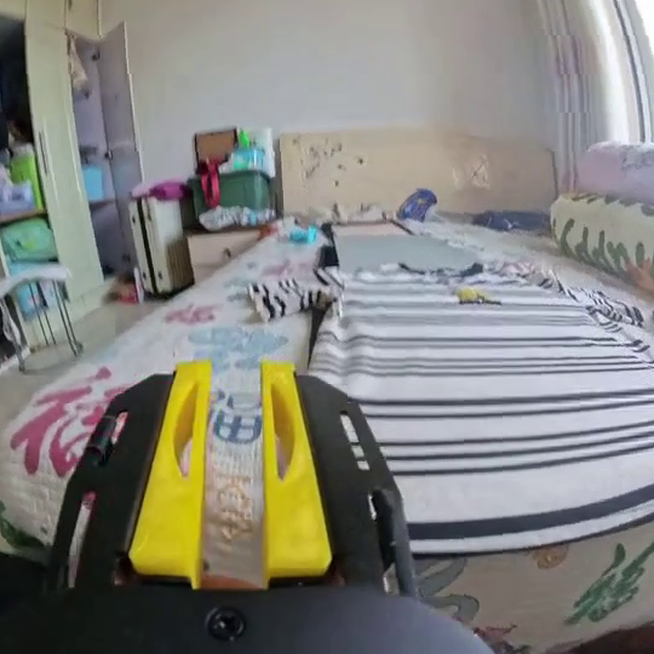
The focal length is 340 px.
### Estimate the depth separation of the spot at [474, 133] relative to the spot at [248, 443].
[1] 1.36 m
[2] 2.44 m
[2] 2.44 m

### At what distance from the camera does the spot at [385, 245] appear?
[1] 1.68 m
[2] 3.31 m
[1] 1.68 m

### what depth is the spot at [486, 148] at
[1] 1.35 m
[2] 2.85 m
[2] 2.85 m

### What's the distance to the spot at [183, 311] from the camera position?
[1] 0.34 m
[2] 0.54 m
[3] 0.85 m
[3] 0.85 m

### Let me know the depth of the spot at [253, 68].
[1] 2.71 m
[2] 4.74 m
[1] 2.71 m

### Let me know the depth of the spot at [346, 210].
[1] 2.80 m
[2] 4.59 m
[1] 2.80 m

### Measure how far the spot at [346, 210] and the spot at [183, 311] are from each other.
[1] 2.23 m
[2] 3.46 m
[3] 0.92 m
[4] 1.43 m
[1] 2.23 m

